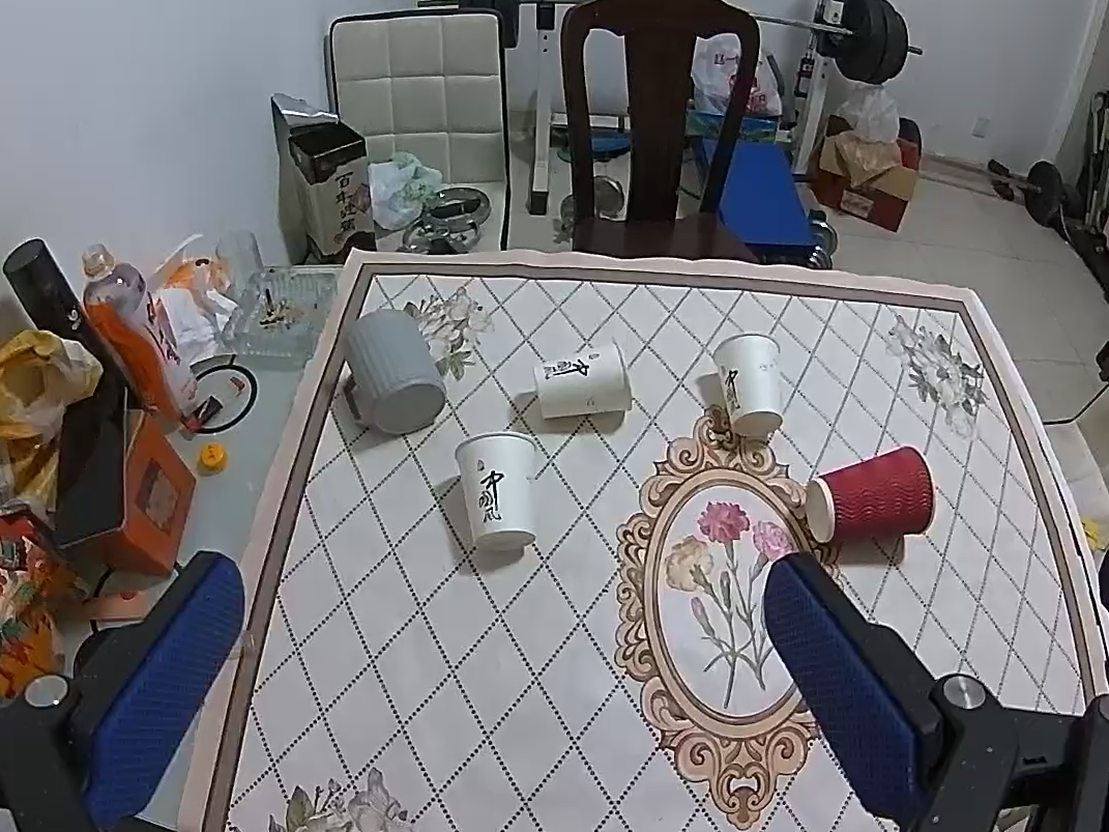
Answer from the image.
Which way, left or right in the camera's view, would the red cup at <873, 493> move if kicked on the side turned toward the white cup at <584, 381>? Right
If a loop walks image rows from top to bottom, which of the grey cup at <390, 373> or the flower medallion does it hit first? The grey cup
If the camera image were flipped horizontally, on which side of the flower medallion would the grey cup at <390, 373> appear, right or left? Right
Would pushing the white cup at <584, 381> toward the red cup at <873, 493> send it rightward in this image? Yes
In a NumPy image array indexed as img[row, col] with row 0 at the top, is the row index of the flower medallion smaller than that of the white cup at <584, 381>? No
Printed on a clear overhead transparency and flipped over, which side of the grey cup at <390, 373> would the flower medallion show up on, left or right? Left
